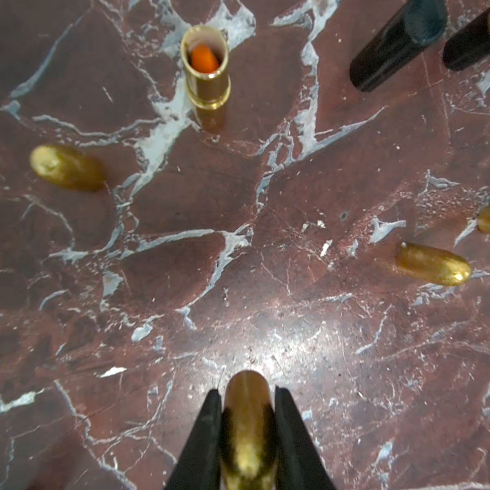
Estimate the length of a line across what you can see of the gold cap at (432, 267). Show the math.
Real size ≈ 1.8 cm
Edge pixels: (429, 282), (437, 249)
Size in the image = √((437 - 429)² + (282 - 249)²) = 34 px
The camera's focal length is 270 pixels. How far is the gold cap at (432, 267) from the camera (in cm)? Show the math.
Distance from the camera = focal length × real size / size in the image = 270 × 1.8 / 34 = 14.3 cm
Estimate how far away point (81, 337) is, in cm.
15.7
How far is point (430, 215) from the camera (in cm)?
17.3
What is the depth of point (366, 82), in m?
0.152
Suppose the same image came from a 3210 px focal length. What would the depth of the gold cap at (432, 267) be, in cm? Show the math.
Distance from the camera = focal length × real size / size in the image = 3210 × 1.8 / 34 = 169.9 cm
